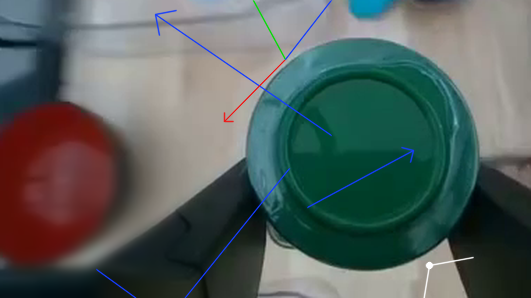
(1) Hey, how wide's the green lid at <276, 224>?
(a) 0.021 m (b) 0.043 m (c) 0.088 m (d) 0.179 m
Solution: (b) 0.043 m
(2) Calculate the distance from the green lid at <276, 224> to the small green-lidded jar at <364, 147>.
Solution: 0.022 m
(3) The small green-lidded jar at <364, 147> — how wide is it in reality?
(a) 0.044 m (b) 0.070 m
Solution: (a) 0.044 m
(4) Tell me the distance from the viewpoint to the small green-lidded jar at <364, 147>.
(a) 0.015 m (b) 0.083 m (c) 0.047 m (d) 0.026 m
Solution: (b) 0.083 m
